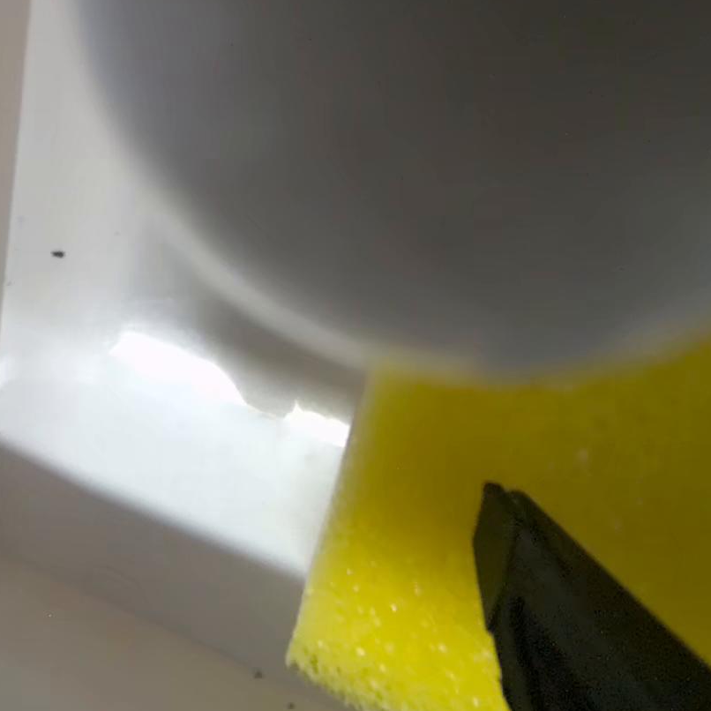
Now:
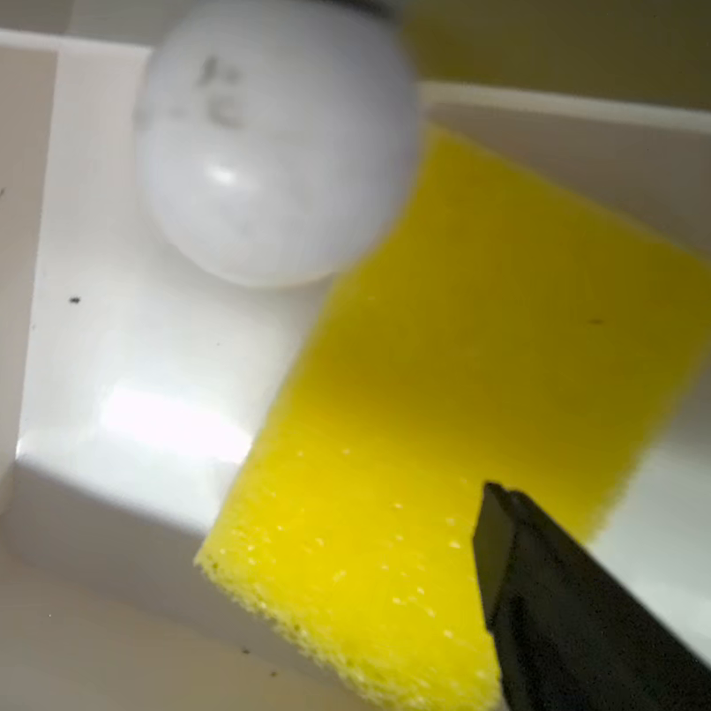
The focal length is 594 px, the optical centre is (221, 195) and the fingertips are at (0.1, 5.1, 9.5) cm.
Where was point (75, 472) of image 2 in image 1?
[61, 456]
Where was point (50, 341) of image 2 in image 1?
[29, 301]
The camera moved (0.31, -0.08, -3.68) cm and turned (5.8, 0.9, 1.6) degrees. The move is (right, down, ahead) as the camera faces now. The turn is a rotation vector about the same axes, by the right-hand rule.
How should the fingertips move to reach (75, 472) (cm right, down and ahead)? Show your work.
In image 1: (61, 456)
Lens distortion: small
With the camera's turn undone = (61, 456) rotated by (-5.8, -0.9, -1.6) degrees = (51, 538)
Parallax in y = 538 - 472 = 66 px
Pixels from centre = 538 - 195 = 343 px
Depth = (focal length * move down - pixels from centre * move ahead) / parallax = (594 * (-0.08) - 343 * (-3.68)) / 66 = (-47.52 - (-1262.24)) / 66 = 1214.72 / 66 = 18.4 cm
Right of the camera ≈ -4.5 cm
Down from the camera ≈ 8.0 cm
From the fingertips = (right, down, depth) - fingertips = (-4.5, 8.0, 18.4) - (0.1, 5.1, 9.5) = (-4.6, 2.9, 8.9) cm
Would the fingertips close on that exact spot? no
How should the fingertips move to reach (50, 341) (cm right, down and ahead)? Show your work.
In image 1: (29, 301)
Lens distortion: small
With the camera's turn undone = (29, 301) rotated by (-5.8, -0.9, -1.6) degrees = (18, 371)
Parallax in x = 18 - 50 = -32 px
Pixels from centre = 18 - 221 = -203 px
Depth = (focal length * move right - pixels from centre * move ahead) / parallax = (594 * 0.31 - (-203) * (-3.68)) / (-32) = (184.14 - 747.04) / (-32) = -562.9 / (-32) = 17.6 cm
Right of the camera ≈ -5.1 cm
Down from the camera ≈ 4.0 cm
From the fingertips = (right, down, depth) - fingertips = (-5.1, 4.0, 17.6) - (0.1, 5.1, 9.5) = (-5.2, -1.1, 8.1) cm
Would the fingertips close on that exact spot? no
